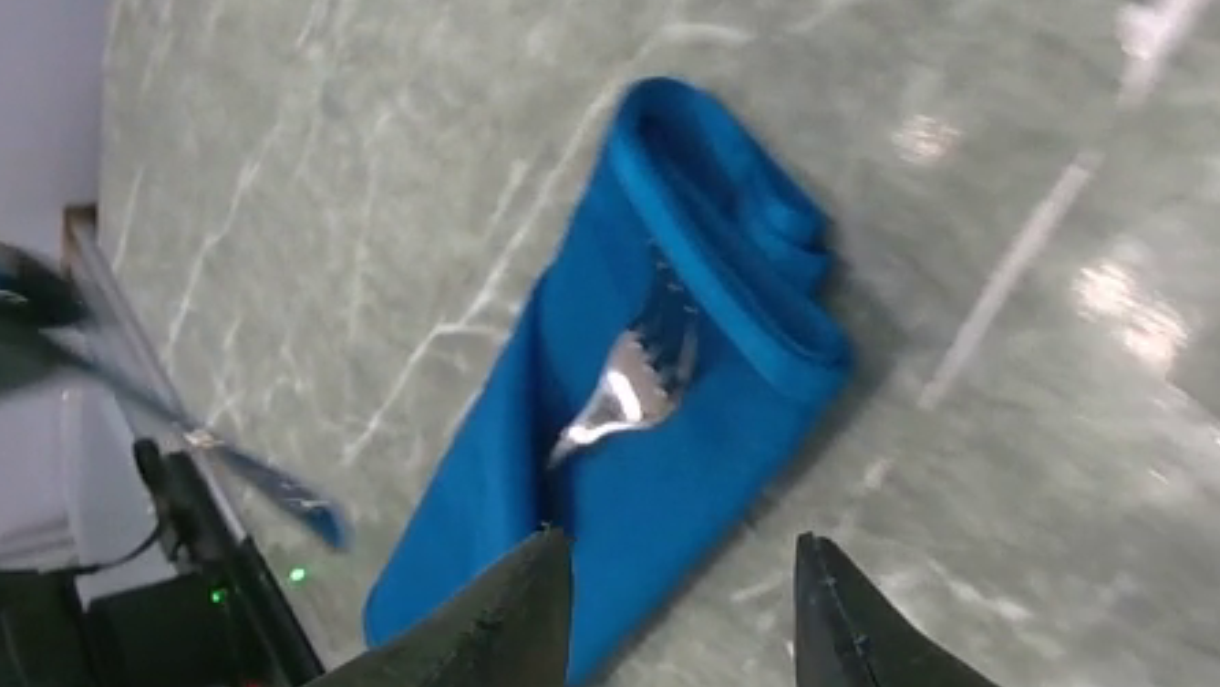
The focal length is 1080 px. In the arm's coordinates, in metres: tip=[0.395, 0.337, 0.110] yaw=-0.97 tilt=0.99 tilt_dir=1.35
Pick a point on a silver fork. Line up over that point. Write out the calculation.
Silver fork: pixel (649, 365)
Spot straight below the gripper: (1031, 452)
Gap right in the picture ≈ -0.100 m
Gap up in the picture ≈ 0.007 m
Picture right, in the arm's axes = (cos(yaw), sin(yaw)) = (cos(-0.97), sin(-0.97)) = (0.565, -0.825)
Picture up, in the arm's axes = (-sin(yaw), cos(yaw)) = (0.825, 0.565)
Move = gap right × picture right + gap up × picture up = -0.100 × (0.565, -0.825) + 0.007 × (0.825, 0.565) = (-0.051, 0.086) m
Goal = tip + move = (0.395, 0.337) + (-0.051, 0.086) = (0.344, 0.423) m
Distance to move = √((-0.051)² + 0.086²) = 0.100 m
Lined up already (within 0.02 m)? 0.100 ≥ 0.02, so no
